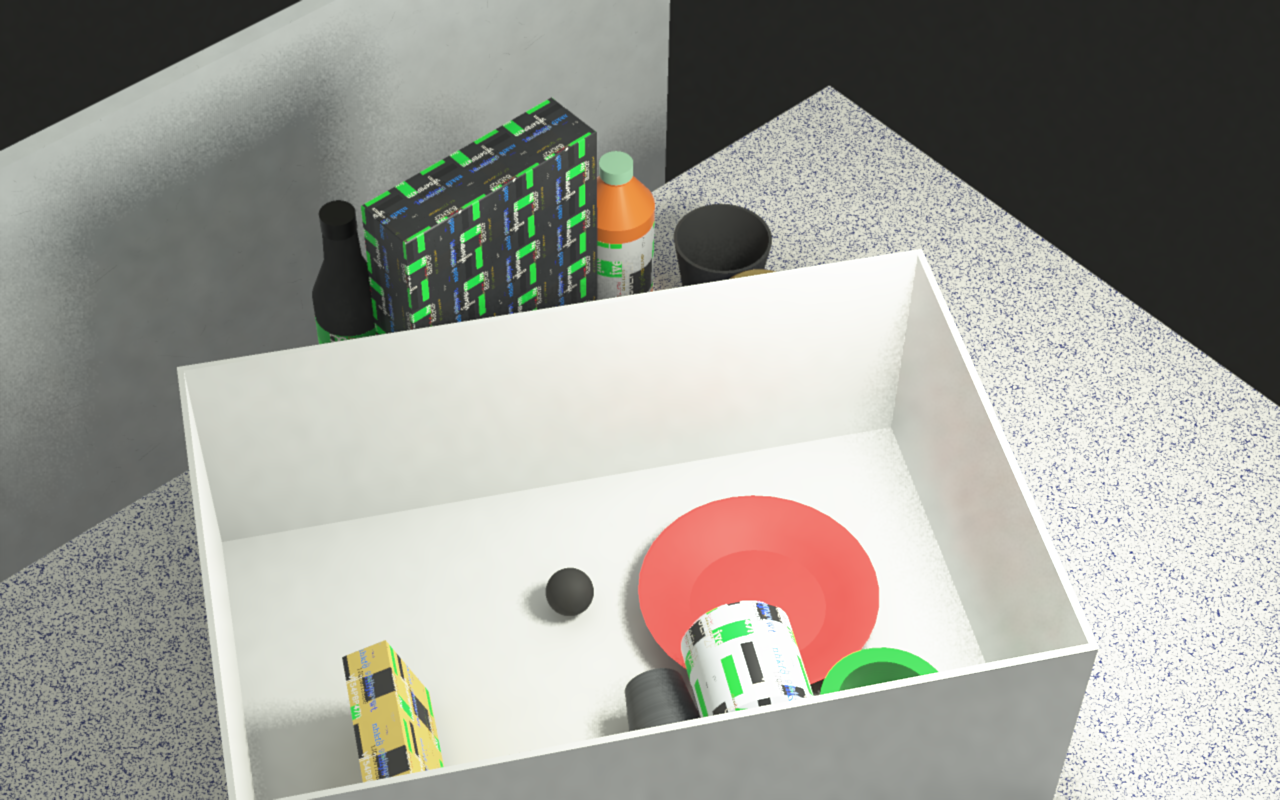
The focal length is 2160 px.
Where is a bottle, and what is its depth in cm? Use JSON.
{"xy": [623, 229], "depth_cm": 191.4}
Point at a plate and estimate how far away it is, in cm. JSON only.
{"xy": [765, 568], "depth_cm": 180.4}
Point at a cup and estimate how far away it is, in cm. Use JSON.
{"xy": [720, 243], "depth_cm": 200.3}
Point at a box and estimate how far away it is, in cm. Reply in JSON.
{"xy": [489, 227], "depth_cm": 175.9}
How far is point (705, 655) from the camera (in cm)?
162.7
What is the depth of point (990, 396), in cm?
194.2
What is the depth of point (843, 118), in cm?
218.6
